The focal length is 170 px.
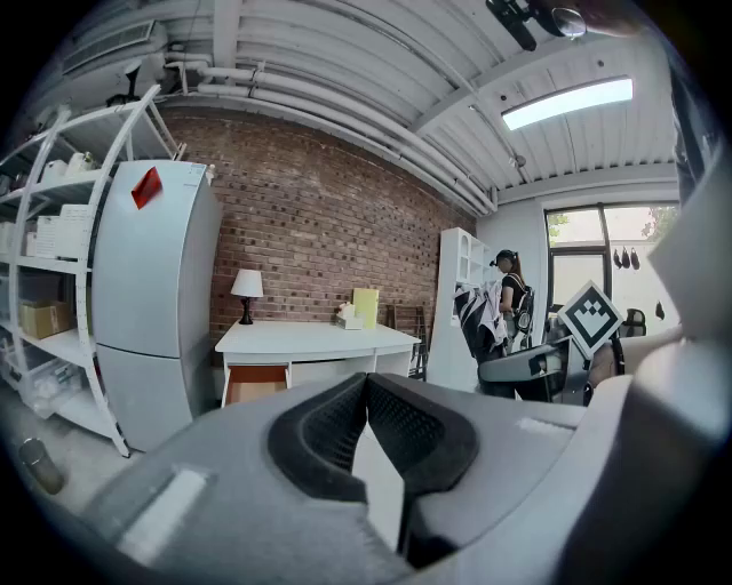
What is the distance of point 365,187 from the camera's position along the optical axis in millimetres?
1567

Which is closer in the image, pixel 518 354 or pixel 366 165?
pixel 518 354

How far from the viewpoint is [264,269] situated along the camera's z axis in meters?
1.17

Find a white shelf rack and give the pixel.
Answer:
(58,287)

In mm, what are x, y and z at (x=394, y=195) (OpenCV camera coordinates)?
(313, -1040, 1751)

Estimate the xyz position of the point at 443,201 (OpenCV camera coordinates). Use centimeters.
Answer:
(111.6, -127.7, 220.6)

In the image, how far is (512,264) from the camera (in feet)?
4.82

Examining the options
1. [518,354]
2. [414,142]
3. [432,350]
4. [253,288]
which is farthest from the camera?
[432,350]

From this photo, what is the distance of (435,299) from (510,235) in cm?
184.0

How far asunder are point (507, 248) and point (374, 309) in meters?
2.61

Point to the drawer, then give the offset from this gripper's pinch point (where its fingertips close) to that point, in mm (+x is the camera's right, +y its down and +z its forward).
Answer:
(255,384), offset (-570, 431, 623)

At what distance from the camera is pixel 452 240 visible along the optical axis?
1940mm

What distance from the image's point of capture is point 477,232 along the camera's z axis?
2.77m

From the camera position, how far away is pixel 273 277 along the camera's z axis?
3.969 ft

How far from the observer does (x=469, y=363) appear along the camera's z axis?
1618mm

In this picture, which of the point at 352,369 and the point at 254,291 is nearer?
the point at 254,291

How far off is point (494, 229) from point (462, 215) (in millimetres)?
686

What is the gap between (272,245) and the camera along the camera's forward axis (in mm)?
1194

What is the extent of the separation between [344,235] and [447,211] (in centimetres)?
171.6
